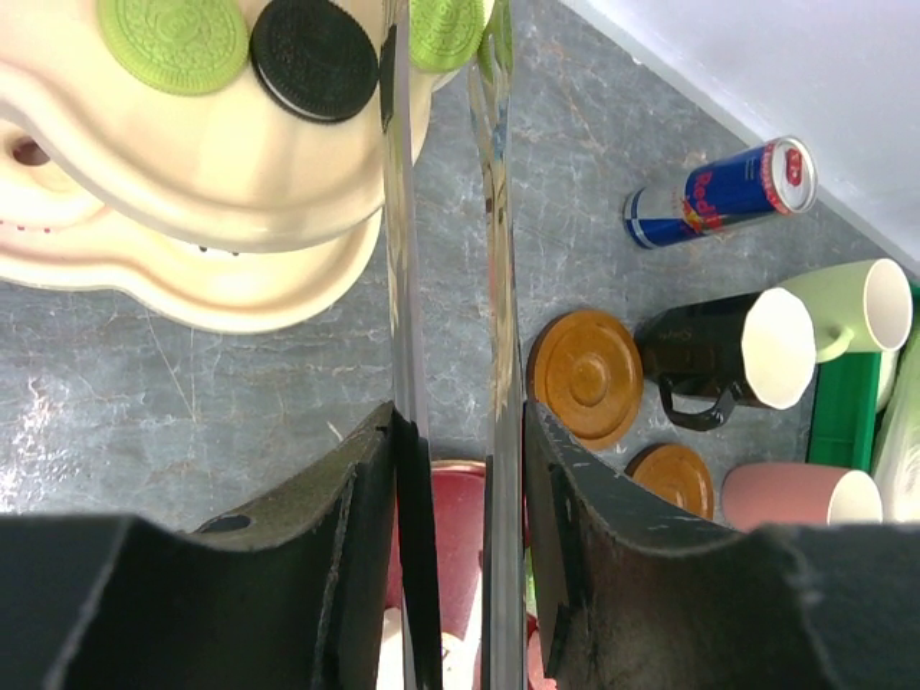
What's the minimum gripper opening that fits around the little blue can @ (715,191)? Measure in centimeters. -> Probably around 4.7 cm.
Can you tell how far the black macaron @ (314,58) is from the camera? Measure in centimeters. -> Its depth is about 20.5 cm.
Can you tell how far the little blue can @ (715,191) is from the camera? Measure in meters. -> 0.394 m.
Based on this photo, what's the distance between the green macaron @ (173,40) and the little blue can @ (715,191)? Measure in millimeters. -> That's roughly 343 mm.
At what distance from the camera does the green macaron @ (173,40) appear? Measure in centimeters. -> Maybe 18.4 cm.
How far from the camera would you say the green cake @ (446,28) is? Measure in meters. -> About 0.187 m.
